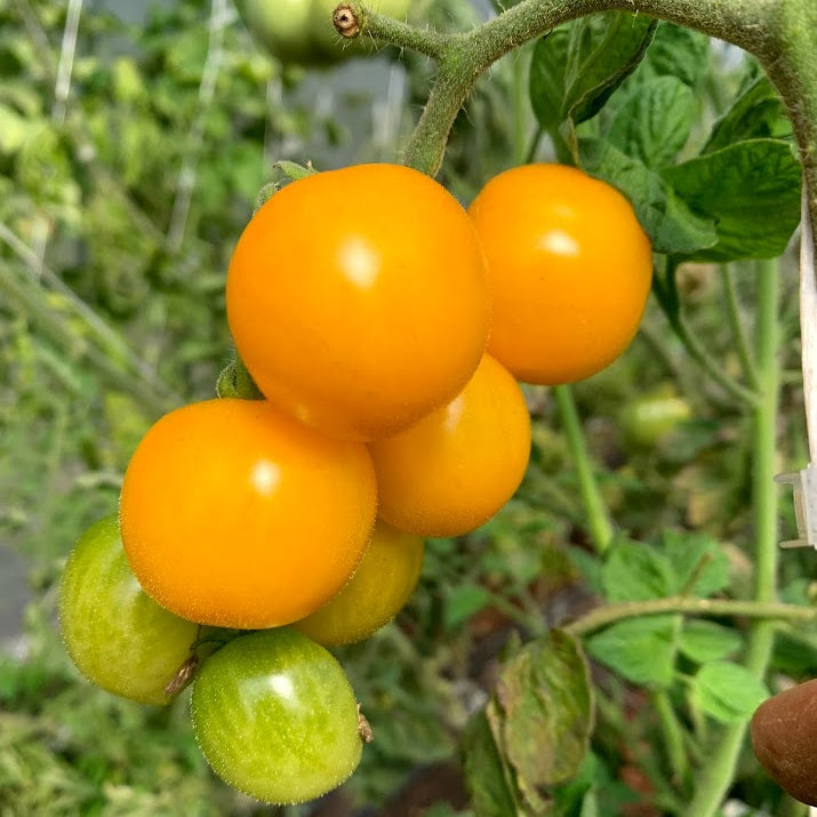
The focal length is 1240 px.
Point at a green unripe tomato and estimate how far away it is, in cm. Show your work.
Location: (119, 621)
Endpoints: (78, 541), (160, 703)
Apparent size = √((160 − 78)² + (703 − 541)²) = 182 px
Real size ≈ 2.6 cm
Depth = focal length × real size ÷ apparent size = 1240 × 2.6 ÷ 182 = 17.7 cm
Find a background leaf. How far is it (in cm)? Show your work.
Location: (743, 197)
Endpoints: (667, 167), (797, 225)
Apparent size = √((797 − 667)² + (225 − 167)²) = 142 px
Real size ≈ 2.2 cm
Depth = focal length × real size ÷ apparent size = 1240 × 2.2 ÷ 142 = 19.2 cm
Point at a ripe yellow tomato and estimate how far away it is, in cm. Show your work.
Location: (359, 299)
Endpoints: (341, 437), (379, 165)
Apparent size = √((379 − 341)² + (437 − 165)²) = 275 px
Real size ≈ 3.3 cm
Depth = focal length × real size ÷ apparent size = 1240 × 3.3 ÷ 275 = 14.9 cm
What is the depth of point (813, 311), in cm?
15.7
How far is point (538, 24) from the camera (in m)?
0.158
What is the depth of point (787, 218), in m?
0.191
